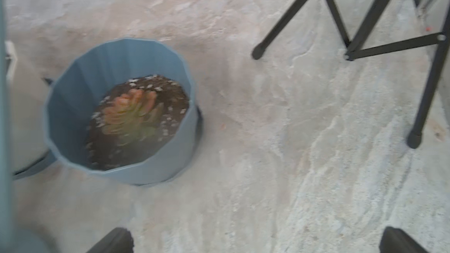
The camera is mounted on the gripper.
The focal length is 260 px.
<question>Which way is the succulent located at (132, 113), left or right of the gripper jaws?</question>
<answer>Left for the succulent located at (132, 113).</answer>
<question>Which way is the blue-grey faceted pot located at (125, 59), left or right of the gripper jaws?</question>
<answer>Left for the blue-grey faceted pot located at (125, 59).</answer>
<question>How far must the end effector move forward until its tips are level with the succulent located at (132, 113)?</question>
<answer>Roughly 18.2 centimeters ahead of the tips.</answer>
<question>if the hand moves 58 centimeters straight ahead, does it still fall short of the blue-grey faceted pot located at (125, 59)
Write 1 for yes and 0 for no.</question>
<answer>0</answer>
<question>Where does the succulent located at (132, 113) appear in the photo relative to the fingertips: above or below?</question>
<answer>In the photo, the succulent located at (132, 113) is above the fingertips.</answer>
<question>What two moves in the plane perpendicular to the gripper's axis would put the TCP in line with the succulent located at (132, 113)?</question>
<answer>Shift 13.6 centimeters to the left and 6.0 centimeters down.</answer>
